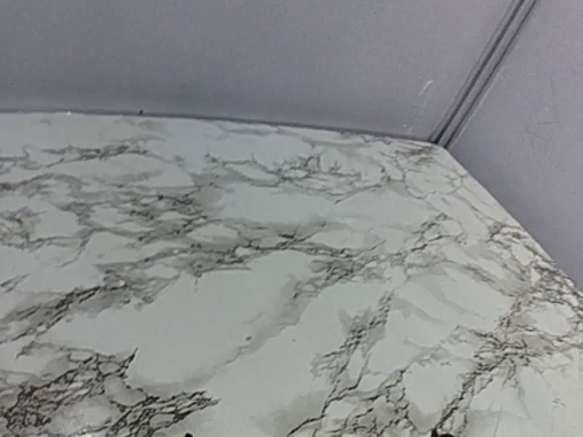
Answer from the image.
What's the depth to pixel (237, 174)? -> 443 millimeters or so.
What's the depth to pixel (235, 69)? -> 514 millimeters or so.
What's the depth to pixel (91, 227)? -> 317 millimeters or so.
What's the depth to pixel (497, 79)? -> 710 millimeters or so.
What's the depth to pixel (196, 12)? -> 438 millimeters or so.
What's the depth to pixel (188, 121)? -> 485 millimeters or so.
